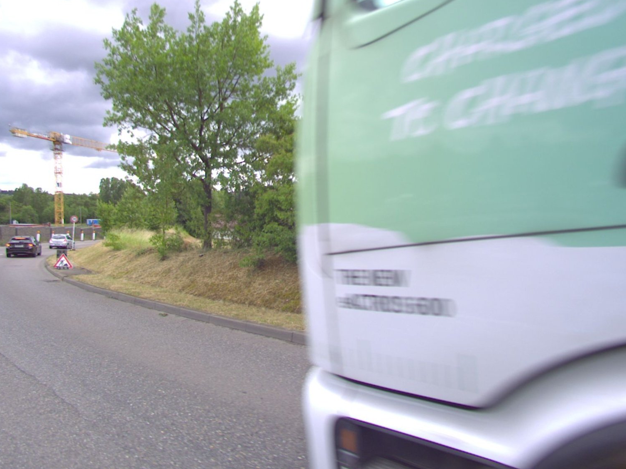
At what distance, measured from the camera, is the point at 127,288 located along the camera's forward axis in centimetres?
1196

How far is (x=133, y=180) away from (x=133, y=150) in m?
4.20

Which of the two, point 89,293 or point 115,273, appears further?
point 115,273

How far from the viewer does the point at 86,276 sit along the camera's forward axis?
55.4 feet

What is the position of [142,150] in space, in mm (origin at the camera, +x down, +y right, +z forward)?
(-2964, -6206, 14503)

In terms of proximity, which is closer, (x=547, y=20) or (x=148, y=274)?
(x=547, y=20)

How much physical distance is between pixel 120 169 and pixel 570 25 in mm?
19231

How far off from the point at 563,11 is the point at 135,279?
1372cm

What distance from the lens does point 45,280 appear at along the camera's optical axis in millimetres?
15558

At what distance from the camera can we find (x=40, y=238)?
170ft

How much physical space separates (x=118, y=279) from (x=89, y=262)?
863cm

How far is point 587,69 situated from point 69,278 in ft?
58.0

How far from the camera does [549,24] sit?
3.82ft

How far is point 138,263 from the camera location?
1522cm

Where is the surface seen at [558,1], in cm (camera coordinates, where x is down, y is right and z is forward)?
(-59, 63, 113)

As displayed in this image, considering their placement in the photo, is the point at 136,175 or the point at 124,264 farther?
the point at 136,175

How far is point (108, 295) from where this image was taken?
1045cm

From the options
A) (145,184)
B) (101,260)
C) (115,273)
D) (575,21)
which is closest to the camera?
(575,21)

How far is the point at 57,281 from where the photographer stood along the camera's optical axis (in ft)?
48.2

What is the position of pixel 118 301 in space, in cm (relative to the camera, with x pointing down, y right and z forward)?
(161, -479, 984)

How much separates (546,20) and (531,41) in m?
0.19

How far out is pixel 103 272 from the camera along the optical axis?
1587 centimetres

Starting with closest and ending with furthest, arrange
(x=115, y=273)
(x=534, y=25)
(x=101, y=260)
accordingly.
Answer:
(x=534, y=25)
(x=115, y=273)
(x=101, y=260)
